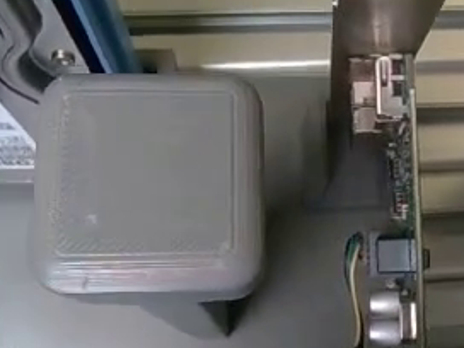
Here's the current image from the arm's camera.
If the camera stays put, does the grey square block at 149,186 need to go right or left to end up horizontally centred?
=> Right.
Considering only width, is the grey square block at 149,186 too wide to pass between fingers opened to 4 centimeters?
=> No.
